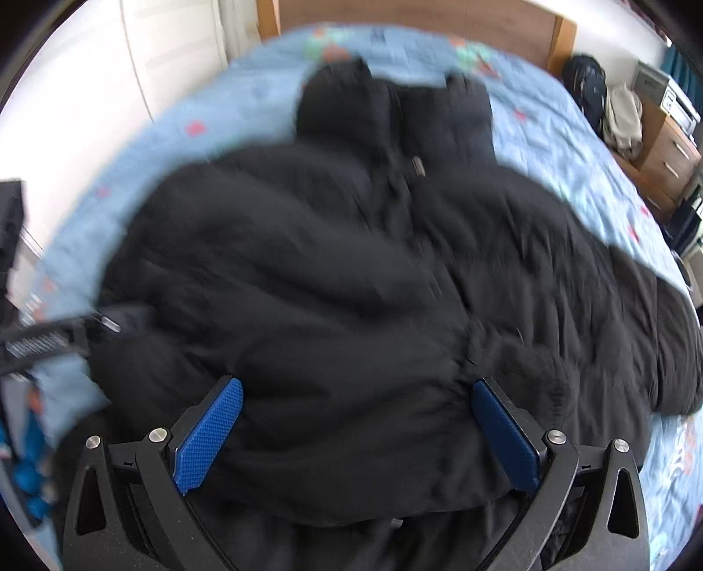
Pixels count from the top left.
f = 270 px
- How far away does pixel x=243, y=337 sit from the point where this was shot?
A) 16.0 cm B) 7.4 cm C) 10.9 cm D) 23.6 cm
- C
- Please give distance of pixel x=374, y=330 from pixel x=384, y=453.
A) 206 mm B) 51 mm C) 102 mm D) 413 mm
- B
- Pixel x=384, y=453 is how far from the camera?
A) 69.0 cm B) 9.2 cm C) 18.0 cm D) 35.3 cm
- B
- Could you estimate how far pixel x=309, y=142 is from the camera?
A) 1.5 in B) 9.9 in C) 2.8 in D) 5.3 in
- B
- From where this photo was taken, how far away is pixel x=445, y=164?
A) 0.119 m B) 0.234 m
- B
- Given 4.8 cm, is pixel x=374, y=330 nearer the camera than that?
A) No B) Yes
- A
